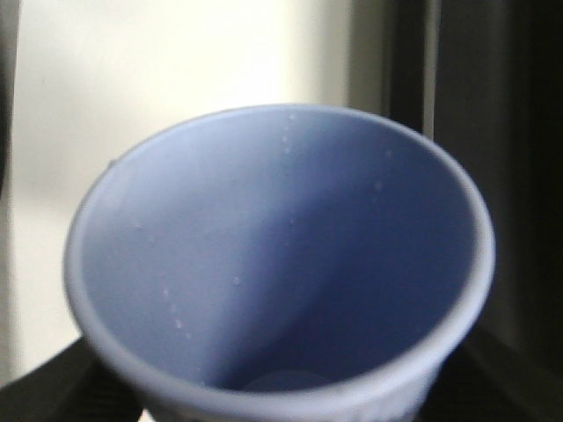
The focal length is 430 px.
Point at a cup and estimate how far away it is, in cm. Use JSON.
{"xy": [281, 263], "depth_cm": 15.3}
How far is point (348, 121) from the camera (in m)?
0.130
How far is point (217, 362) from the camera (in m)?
0.153
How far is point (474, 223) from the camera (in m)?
0.090
